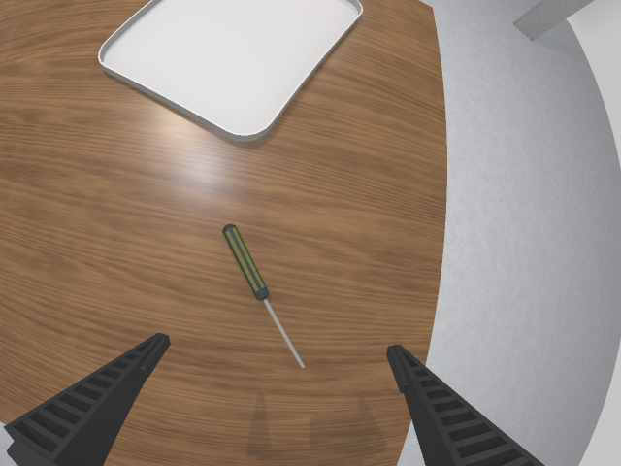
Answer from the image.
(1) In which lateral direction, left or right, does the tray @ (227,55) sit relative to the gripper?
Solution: left
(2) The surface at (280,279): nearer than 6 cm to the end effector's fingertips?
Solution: Nope.
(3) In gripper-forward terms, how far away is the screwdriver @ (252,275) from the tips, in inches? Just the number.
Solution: 5.3
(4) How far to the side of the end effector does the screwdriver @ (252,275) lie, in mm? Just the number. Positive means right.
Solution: -34
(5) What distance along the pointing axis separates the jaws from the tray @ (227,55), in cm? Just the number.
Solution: 21.5
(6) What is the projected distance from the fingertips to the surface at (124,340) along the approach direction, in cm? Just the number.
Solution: 9.8
